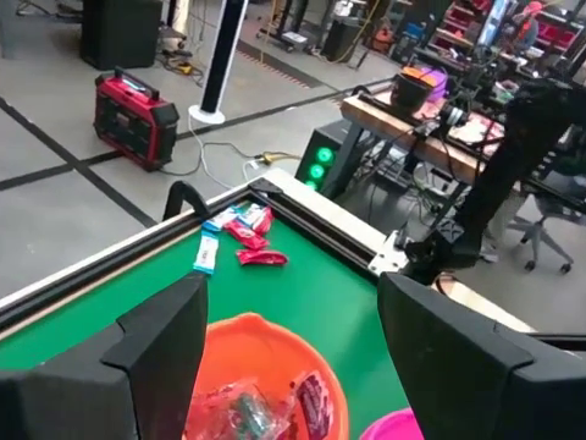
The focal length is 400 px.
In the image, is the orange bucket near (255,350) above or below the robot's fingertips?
Below.

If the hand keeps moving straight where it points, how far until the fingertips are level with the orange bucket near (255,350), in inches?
Approx. 9.9 inches.

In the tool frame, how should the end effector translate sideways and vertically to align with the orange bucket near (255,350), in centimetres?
Left by 1.8 centimetres / down by 21.3 centimetres.

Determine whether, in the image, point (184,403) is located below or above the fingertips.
Below.

